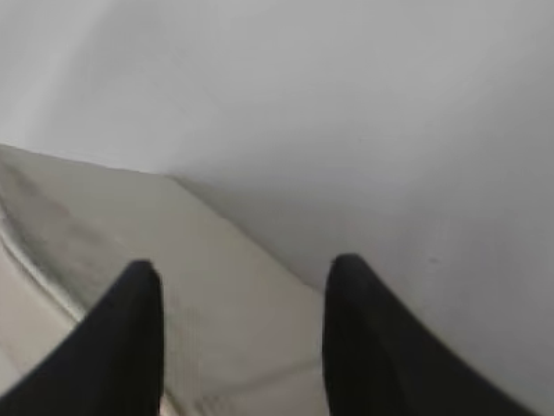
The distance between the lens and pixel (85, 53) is 39.2 cm.
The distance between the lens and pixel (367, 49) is 31.2 cm.
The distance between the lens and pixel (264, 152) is 32.9 cm.
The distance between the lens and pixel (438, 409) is 7.6 cm.
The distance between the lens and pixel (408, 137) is 30.0 cm.
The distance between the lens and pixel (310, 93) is 32.2 cm.
